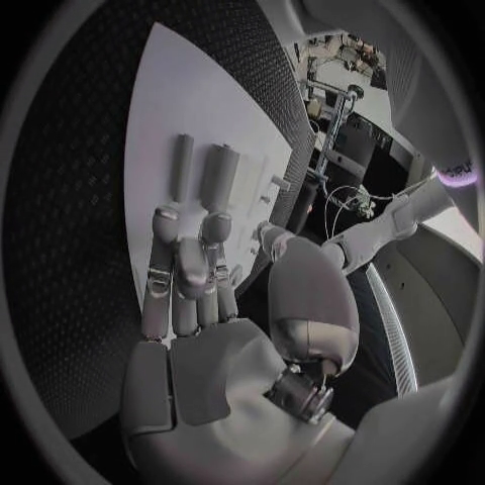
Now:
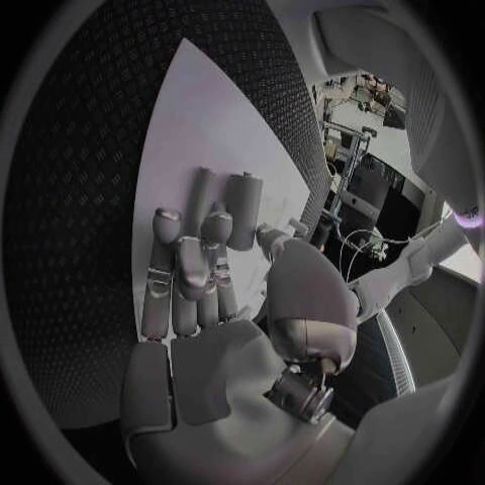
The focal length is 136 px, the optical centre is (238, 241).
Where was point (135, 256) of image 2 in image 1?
[129, 225]
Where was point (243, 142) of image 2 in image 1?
[218, 107]
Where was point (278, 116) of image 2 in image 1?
[252, 79]
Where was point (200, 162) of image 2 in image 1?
[180, 130]
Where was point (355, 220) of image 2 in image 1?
[340, 178]
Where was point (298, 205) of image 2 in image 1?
[280, 163]
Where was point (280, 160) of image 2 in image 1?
[257, 120]
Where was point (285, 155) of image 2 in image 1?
[262, 115]
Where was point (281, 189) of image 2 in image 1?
[261, 148]
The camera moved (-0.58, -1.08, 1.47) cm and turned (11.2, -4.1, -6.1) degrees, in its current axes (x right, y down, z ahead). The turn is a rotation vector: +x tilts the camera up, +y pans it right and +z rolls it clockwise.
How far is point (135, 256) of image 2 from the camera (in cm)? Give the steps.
In image 1: (129, 225)
Lens distortion: too large to triangulate
Depth ≈ 9.2 cm
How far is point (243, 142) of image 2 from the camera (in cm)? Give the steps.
In image 1: (218, 107)
Lens distortion: too large to triangulate
Depth ≈ 12.5 cm
